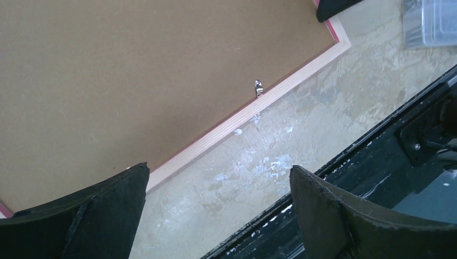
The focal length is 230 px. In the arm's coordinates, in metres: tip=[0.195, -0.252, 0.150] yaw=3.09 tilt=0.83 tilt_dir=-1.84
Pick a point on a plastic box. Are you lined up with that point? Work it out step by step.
Plastic box: pixel (429, 14)
Where the gripper would land if lowered vertically: (199, 148)
Gap right in the image ≈ 0.296 m
Gap up in the image ≈ 0.175 m
Image right, in the arm's axes = (cos(yaw), sin(yaw)) = (cos(3.09), sin(3.09)) = (-0.999, 0.052)
Image up, in the arm's axes = (-sin(yaw), cos(yaw)) = (-0.052, -0.999)
Move = gap right × image right + gap up × image up = 0.296 × (-0.999, 0.052) + 0.175 × (-0.052, -0.999) = (-0.305, -0.159) m
Target = tip + move = (0.195, -0.252) + (-0.305, -0.159) = (-0.110, -0.411) m
Distance to move = √((-0.305)² + (-0.159)²) = 0.344 m
Lined up (within 0.02 m)? 0.344 ≥ 0.02, so no
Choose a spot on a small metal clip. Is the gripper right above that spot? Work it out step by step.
Small metal clip: pixel (259, 89)
Where the gripper would land if lowered vertically: (199, 148)
Gap right in the image ≈ 0.073 m
Gap up in the image ≈ 0.072 m
Image right, in the arm's axes = (cos(yaw), sin(yaw)) = (cos(3.09), sin(3.09)) = (-0.999, 0.052)
Image up, in the arm's axes = (-sin(yaw), cos(yaw)) = (-0.052, -0.999)
Move = gap right × image right + gap up × image up = 0.073 × (-0.999, 0.052) + 0.072 × (-0.052, -0.999) = (-0.077, -0.068) m
Target = tip + move = (0.195, -0.252) + (-0.077, -0.068) = (0.118, -0.320) m
Distance to move = √((-0.077)² + (-0.068)²) = 0.103 m
Lined up (within 0.02 m)? 0.103 ≥ 0.02, so no
